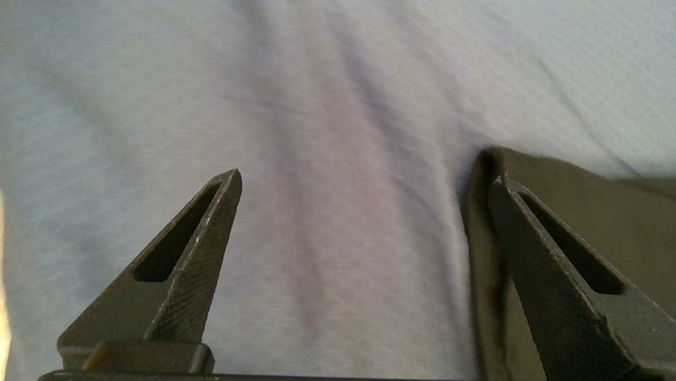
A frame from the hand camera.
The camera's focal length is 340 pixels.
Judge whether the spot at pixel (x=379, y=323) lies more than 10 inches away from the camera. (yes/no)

No

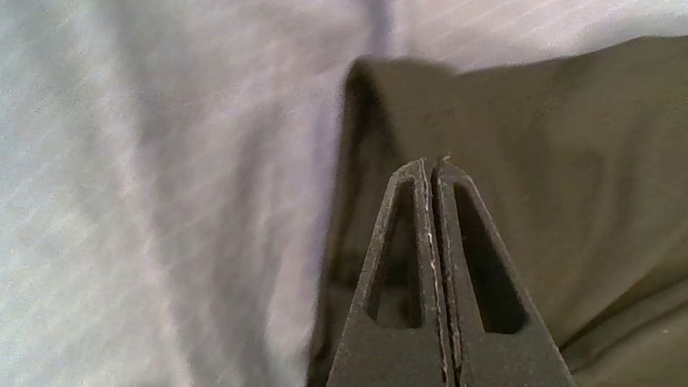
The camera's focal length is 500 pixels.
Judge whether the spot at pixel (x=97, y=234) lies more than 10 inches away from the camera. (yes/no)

No

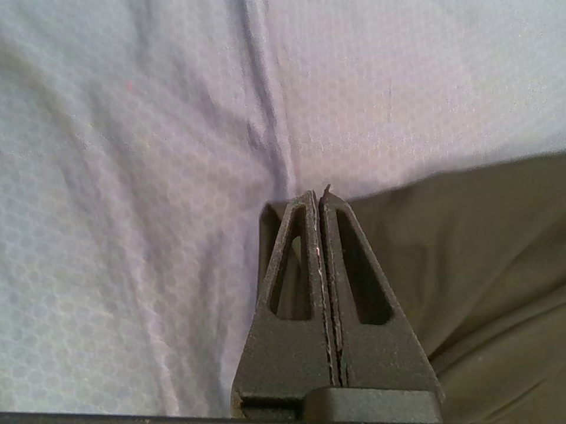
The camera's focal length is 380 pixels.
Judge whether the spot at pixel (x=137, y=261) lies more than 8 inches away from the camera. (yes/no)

No

